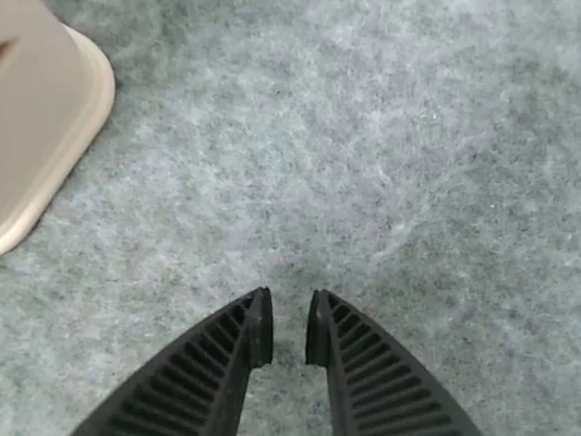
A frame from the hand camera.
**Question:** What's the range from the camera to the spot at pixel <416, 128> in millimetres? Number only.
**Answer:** 137

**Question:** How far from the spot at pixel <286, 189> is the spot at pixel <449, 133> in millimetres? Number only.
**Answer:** 47

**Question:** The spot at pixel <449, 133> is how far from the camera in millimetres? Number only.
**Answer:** 134

